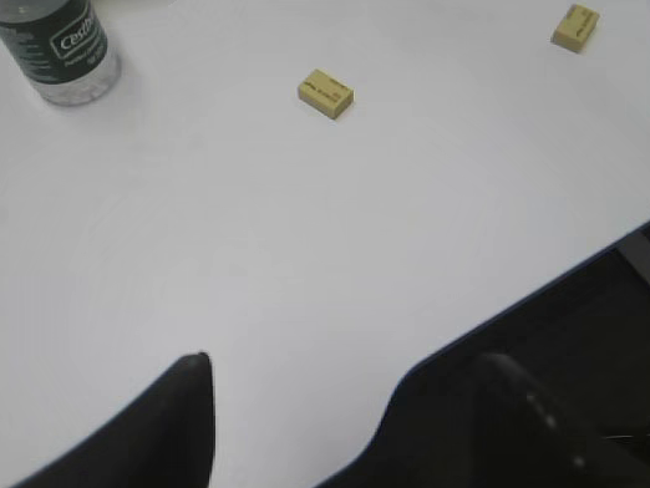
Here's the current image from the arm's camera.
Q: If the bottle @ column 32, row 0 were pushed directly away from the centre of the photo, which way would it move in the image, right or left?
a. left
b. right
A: a
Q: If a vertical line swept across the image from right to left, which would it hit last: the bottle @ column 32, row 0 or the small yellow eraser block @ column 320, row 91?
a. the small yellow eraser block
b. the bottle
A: b
